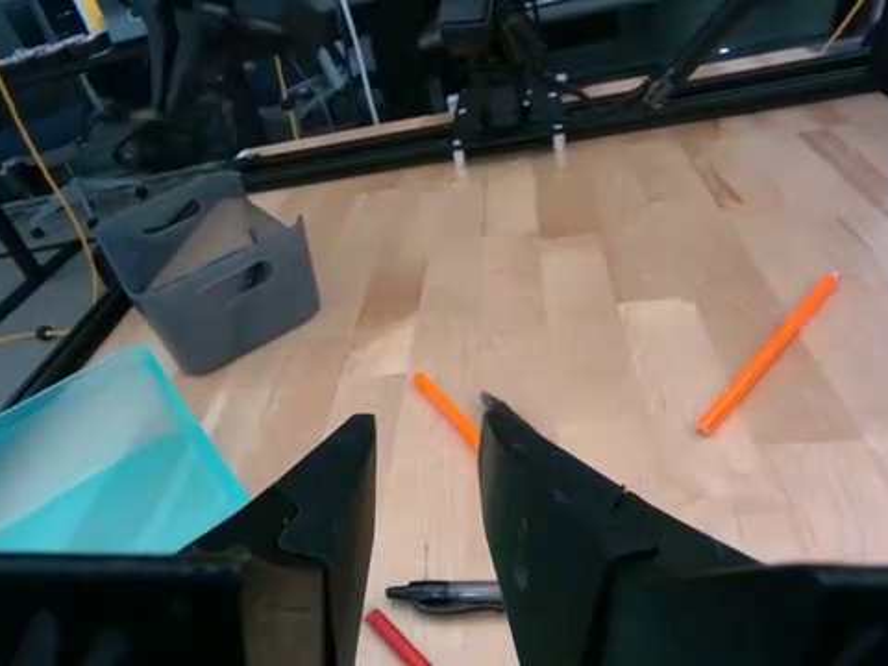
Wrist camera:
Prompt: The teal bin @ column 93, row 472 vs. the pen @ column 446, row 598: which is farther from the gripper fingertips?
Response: The teal bin.

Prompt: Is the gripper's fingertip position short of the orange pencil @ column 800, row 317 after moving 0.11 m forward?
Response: Yep.

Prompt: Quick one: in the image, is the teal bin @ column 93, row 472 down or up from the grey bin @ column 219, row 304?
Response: Down.

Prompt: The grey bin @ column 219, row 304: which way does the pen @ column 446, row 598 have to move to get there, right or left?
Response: Left.

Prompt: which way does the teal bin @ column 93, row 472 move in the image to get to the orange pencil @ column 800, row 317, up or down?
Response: Up.

